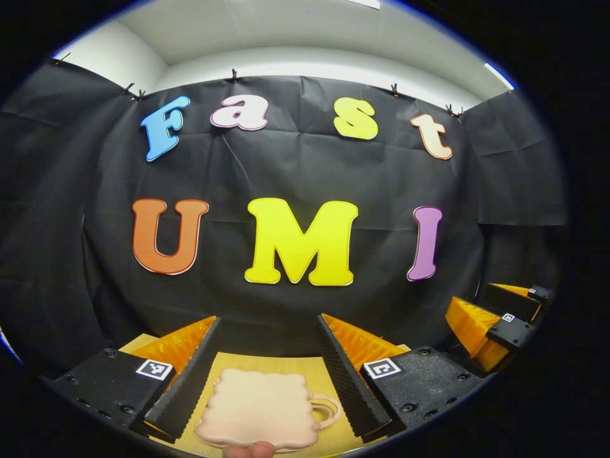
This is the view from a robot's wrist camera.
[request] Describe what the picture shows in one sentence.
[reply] A fisheye view shows a gripper with black and orange fingers around a pale pink, wavy-edged cup held from below, in front of a dark curtain with colourful letters spelling "Fast UMI".
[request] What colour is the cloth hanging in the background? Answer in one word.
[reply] Black
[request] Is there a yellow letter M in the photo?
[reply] Yes, there is.
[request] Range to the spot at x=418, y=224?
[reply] Around 62.5 centimeters.
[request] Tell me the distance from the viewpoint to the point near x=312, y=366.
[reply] I'd say 53.0 centimeters.
